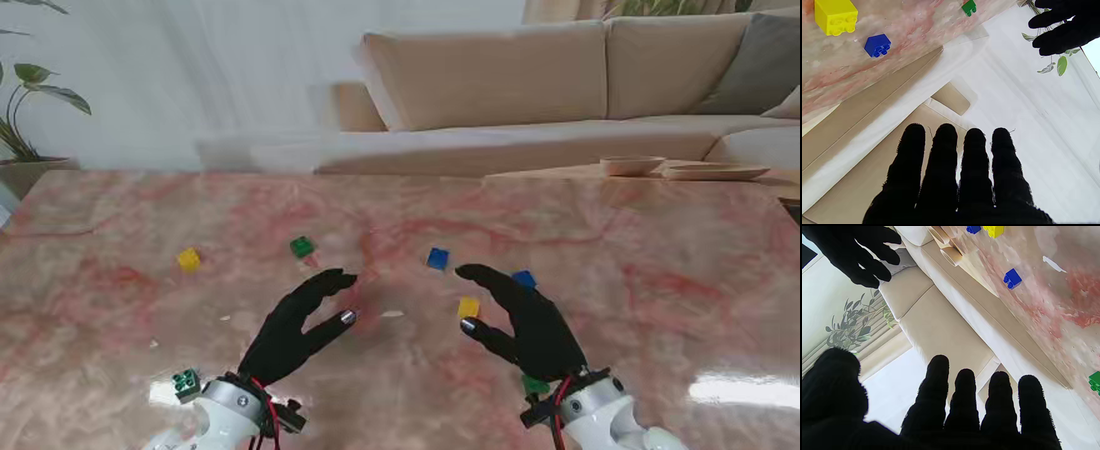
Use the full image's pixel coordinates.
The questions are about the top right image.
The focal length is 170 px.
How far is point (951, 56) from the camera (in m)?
0.636
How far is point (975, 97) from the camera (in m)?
0.648
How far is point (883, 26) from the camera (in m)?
0.276
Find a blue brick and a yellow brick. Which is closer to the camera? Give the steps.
Blue brick: at (877, 45), depth ≈ 28.8 cm
Yellow brick: at (836, 16), depth ≈ 17.1 cm
Comparison: 17.1 < 28.8
Closer to the camera: yellow brick
